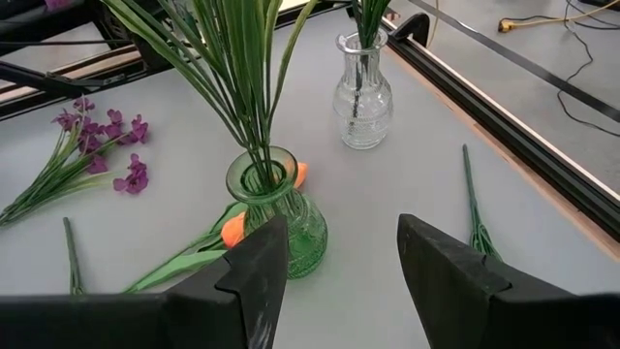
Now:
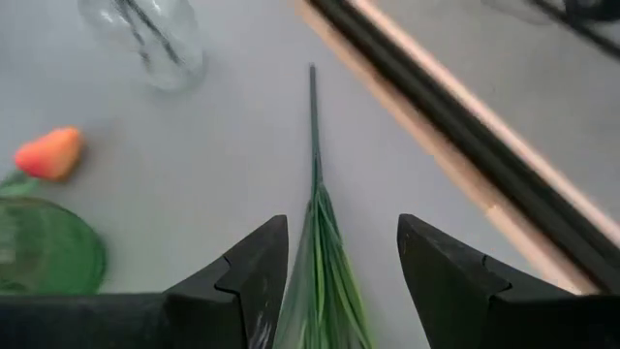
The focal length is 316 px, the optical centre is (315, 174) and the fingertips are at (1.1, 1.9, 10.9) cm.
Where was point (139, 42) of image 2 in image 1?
[355, 115]
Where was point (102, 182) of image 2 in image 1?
[318, 199]
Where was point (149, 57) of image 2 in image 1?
[354, 125]
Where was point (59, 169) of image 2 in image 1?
[296, 185]
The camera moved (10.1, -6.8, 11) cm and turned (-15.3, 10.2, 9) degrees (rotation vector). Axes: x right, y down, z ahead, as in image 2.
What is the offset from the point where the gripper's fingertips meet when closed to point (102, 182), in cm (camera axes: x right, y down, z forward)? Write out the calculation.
Same point in image 1: (318, 199)
Lens distortion: small
Corrected for the turn = (318, 199) rotated by (15.3, -10.2, -9) degrees = (258, 117)
Disparity in x = 258 - 102 = 156 px
Pixels from centre = 258 - 315 = -57 px
Depth = (focal length × move right - pixels from centre × move ahead) / disparity = (316 × 10.1 - (-57) × 11) / 156 = (3191.6 - (-627)) / 156 = 3818.6 / 156 = 24.5 cm
Right of the camera ≈ -16.8 cm
Down from the camera ≈ 0.6 cm
From the fingertips = (right, down, depth) - fingertips = (-16.8, 0.6, 24.5) - (1.1, 1.9, 10.9) = (-17.9, -1.3, 13.6) cm
Is that point where the fingertips would close? no
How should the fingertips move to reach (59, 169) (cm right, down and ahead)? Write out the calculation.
Same point in image 1: (296, 185)
Lens distortion: small
Corrected for the turn = (296, 185) rotated by (15.3, -10.2, -9) degrees = (232, 106)
Disparity in x = 232 - 59 = 173 px
Pixels from centre = 232 - 315 = -83 px
Depth = (focal length × move right - pixels from centre × move ahead) / disparity = (316 × 10.1 - (-83) × 11) / 173 = (3191.6 - (-913)) / 173 = 4104.6 / 173 = 23.7 cm
Right of the camera ≈ -19.5 cm
Down from the camera ≈ -0.4 cm
From the fingertips = (right, down, depth) - fingertips = (-19.5, -0.4, 23.7) - (1.1, 1.9, 10.9) = (-20.6, -2.3, 12.8) cm
Is that point where the fingertips would close? no
